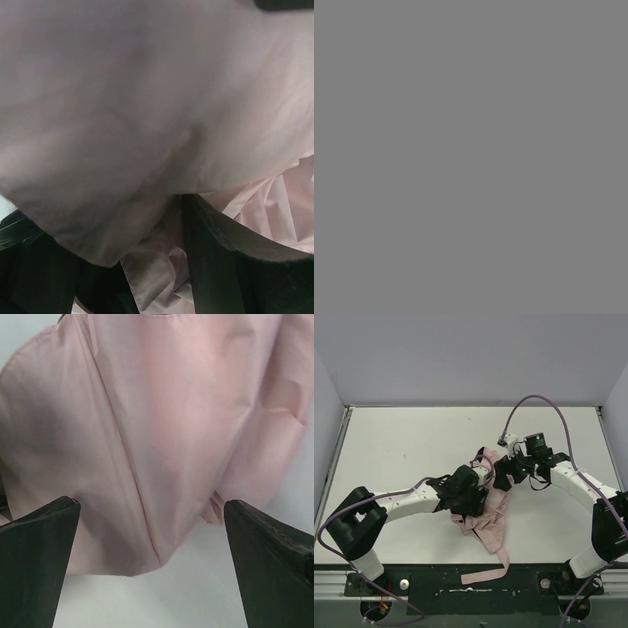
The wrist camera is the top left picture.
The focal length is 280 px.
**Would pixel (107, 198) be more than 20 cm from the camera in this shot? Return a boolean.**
False

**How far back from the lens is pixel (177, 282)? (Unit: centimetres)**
That's 14.9 cm.

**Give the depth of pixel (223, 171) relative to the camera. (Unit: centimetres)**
Pixel (223, 171) sits about 11.2 cm away.

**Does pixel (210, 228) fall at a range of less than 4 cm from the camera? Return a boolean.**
False

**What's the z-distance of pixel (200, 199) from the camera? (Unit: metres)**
It's 0.122 m away.

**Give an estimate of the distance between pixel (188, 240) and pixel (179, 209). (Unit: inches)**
The distance is about 1.0 in.

